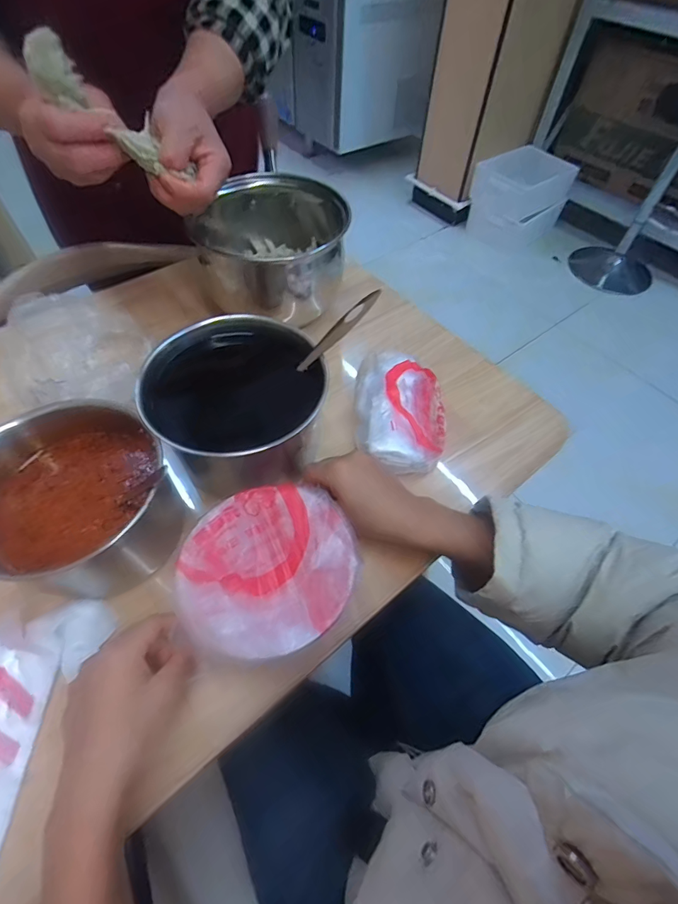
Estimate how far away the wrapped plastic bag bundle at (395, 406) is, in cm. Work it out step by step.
Edges: (399, 353), (400, 475)
Real span ≈ 14.2 cm
Span in pixels = √((400 − 399)² + (475 − 353)²) = 122 px
Focal length ≈ 410 px
Depth = focal length × real span ÷ span in pixels = 410 × 14.2 ÷ 122 = 47.7 cm
